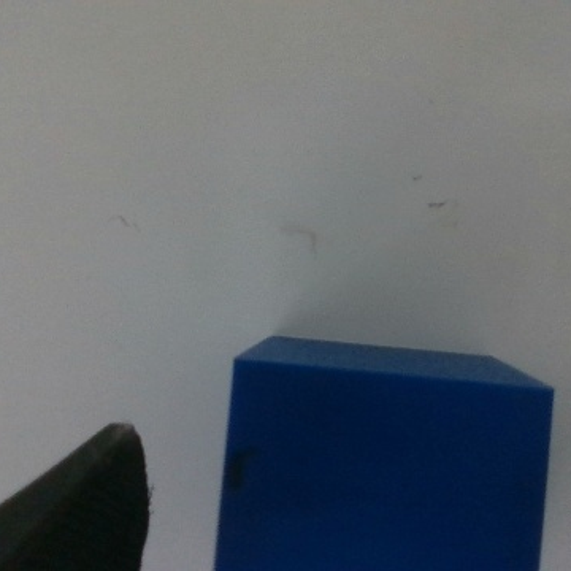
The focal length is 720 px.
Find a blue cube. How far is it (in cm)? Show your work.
Position in the image: (390, 438)
Edge pixels: (226, 451), (544, 478)
Span in pixels = sqrt((544 - 226)**2 + (478 - 451)**2) = 319 px
Real span ~ 5.0 cm
Distance from the camera = focal length * real span / span in pixels = 720 * 5.0 / 319 = 11.3 cm
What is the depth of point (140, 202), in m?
0.17
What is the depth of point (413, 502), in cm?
11.3
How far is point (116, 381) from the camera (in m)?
0.17
